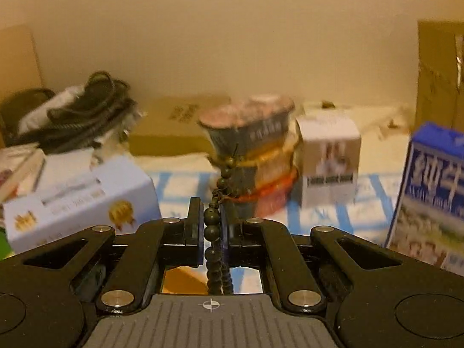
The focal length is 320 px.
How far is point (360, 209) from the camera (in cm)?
67.2
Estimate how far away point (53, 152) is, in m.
0.935
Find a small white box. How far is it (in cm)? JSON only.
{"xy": [331, 149], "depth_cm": 64.7}
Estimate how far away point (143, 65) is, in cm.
128.9
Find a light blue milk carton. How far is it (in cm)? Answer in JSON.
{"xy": [117, 195], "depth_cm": 50.2}
